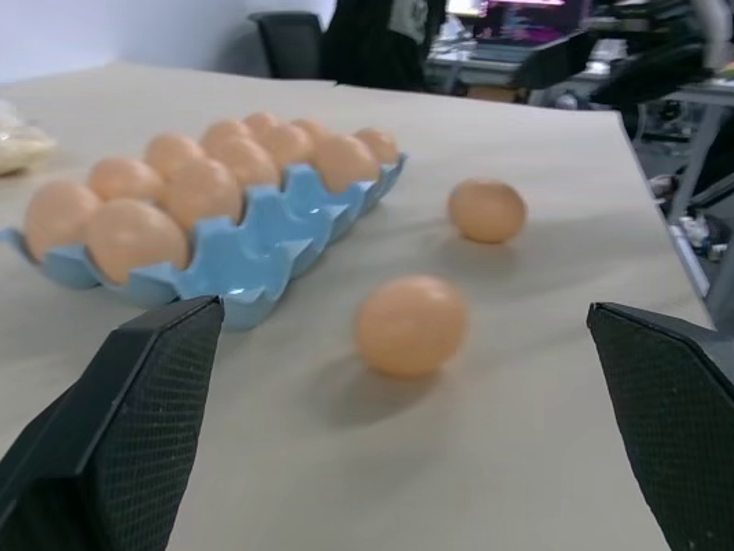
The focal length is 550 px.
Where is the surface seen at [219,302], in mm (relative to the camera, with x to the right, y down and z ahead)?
(-28, 5, 102)

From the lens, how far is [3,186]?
0.386 m

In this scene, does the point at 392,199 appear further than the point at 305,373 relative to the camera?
Yes

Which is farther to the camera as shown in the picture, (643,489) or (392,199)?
(392,199)

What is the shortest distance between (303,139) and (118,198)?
0.136 meters

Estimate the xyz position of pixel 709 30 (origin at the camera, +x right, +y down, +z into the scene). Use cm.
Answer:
(18.7, -13.4, 29.4)

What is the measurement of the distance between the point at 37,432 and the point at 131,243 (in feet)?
0.615

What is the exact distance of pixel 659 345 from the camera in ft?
0.261

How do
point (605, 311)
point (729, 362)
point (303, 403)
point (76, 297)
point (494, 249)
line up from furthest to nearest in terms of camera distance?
point (494, 249), point (76, 297), point (303, 403), point (605, 311), point (729, 362)

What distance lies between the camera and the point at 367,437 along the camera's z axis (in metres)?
0.184

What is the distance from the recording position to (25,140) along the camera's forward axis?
398mm

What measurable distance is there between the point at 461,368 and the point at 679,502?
5.81 inches

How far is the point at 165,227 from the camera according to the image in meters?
0.238

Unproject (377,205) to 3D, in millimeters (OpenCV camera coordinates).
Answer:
(6, -50, 388)

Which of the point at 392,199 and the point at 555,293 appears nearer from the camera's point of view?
the point at 555,293

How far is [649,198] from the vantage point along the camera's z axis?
431 mm

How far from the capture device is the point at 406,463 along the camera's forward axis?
0.572 feet

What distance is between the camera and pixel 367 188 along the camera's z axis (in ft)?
1.093

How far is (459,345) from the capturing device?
21.2cm

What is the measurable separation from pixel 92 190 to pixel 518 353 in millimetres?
217

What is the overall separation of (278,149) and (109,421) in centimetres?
31.9

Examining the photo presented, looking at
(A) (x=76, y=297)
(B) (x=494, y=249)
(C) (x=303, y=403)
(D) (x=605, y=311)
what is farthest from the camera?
(B) (x=494, y=249)

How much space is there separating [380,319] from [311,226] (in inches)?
3.78
